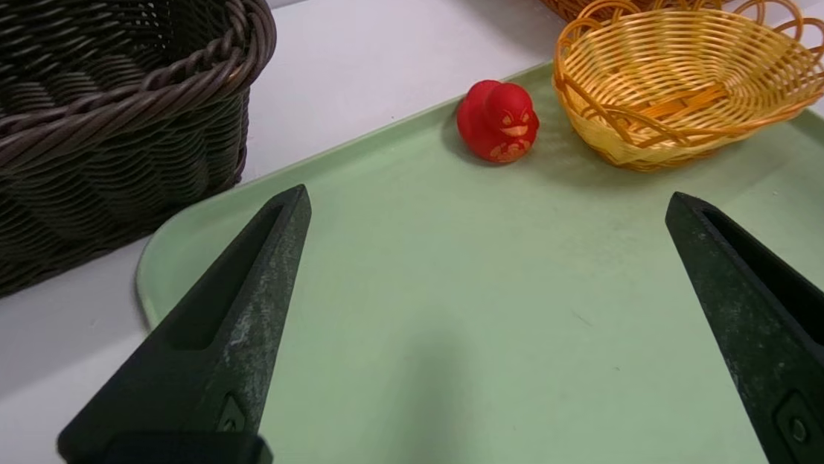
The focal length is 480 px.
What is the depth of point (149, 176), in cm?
19.5
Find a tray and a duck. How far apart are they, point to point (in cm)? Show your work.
Tray: at (458, 335), depth ≈ 21.6 cm
Duck: at (499, 121), depth ≈ 25.5 cm
Difference across the image ≈ 10.6 cm
Depth difference = 25.5 − 21.6 = 3.9 cm
Straight-line distance = √(difference across the image² + depth difference²) = √(10.6² + 3.9²) = 11.3 cm
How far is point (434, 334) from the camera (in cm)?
21.6
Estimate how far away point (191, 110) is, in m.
0.173
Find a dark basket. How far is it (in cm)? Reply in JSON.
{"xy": [109, 96], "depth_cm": 15.3}
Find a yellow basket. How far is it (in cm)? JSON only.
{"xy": [689, 96], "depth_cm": 30.3}
